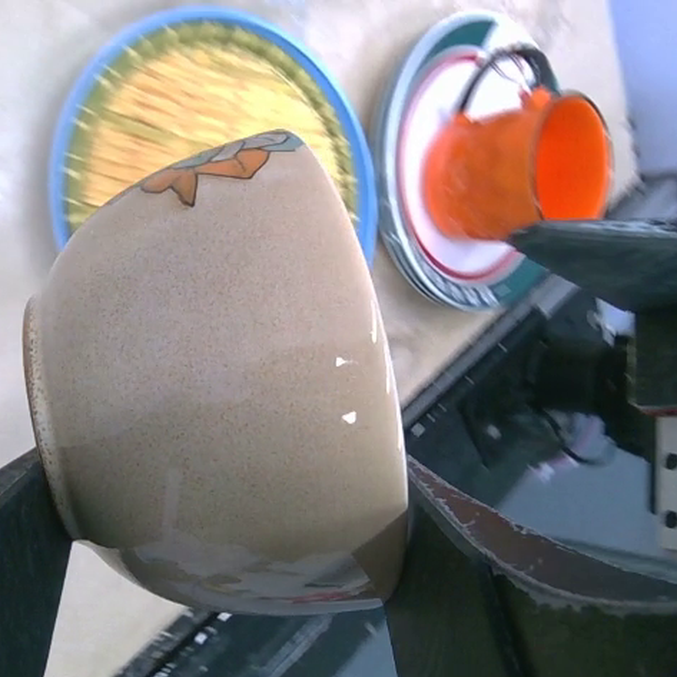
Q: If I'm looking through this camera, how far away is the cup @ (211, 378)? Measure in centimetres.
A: It's 9.7 centimetres away.
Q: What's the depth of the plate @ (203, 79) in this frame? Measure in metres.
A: Roughly 0.317 metres.
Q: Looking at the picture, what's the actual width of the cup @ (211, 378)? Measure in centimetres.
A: Close to 6.2 centimetres.
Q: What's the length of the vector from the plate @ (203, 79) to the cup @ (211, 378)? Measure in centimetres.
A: Approximately 26.3 centimetres.
